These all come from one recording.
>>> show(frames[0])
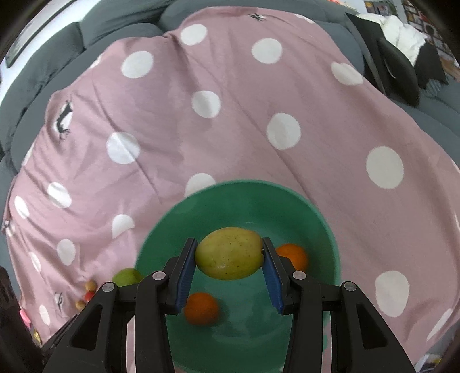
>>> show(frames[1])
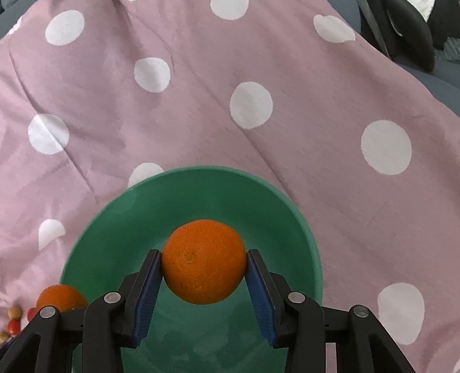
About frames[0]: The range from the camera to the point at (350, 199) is 221mm.
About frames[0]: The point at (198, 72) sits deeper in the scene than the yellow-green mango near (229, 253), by 221mm.
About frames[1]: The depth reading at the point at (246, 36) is 286mm.
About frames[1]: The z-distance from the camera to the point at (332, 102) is 257mm.
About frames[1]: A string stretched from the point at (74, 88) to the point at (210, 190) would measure 262mm.
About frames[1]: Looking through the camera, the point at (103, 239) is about 191mm away.
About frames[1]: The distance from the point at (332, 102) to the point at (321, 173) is 94mm.
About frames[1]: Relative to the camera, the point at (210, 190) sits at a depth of 206mm.
